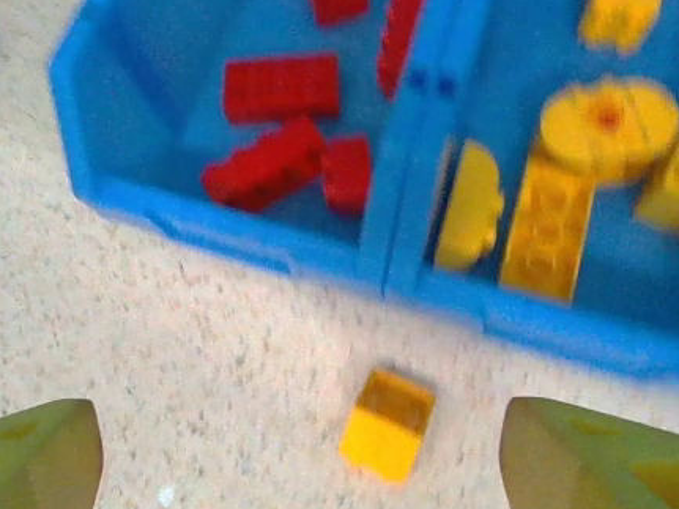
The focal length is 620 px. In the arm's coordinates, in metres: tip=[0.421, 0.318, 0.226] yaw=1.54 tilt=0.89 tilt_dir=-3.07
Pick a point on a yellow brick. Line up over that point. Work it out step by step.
Yellow brick: at (386, 421)
Where the gripper would land: (355, 461)
Gap right in the picture ≈ 0.015 m
Gap up in the picture ≈ 0.014 m
Picture right, in the arm's axes = (cos(yaw), sin(yaw)) = (cos(1.54), sin(1.54)) = (0.031, 1.000)
Picture up, in the arm's axes = (-sin(yaw), cos(yaw)) = (-1.000, 0.031)
Move = gap right · picture right + gap up · picture up = 0.015 · (0.031, 1.000) + 0.014 · (-1.000, 0.031) = (-0.014, 0.015) m
Target = tip + move = (0.421, 0.318) + (-0.014, 0.015) = (0.407, 0.333) m
Length of the move = √((-0.014)² + 0.015²) = 0.021 m
Lined up already (within 0.02 m)? 0.021 ≥ 0.02, so no
